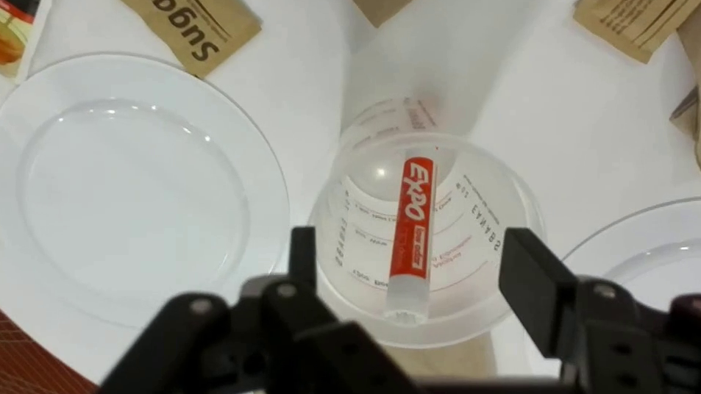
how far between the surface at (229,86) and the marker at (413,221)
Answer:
approx. 12.6cm
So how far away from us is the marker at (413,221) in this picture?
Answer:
approx. 24.5cm
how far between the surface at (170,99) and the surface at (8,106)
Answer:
approx. 9.4cm
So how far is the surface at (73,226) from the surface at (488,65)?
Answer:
approx. 26.0cm
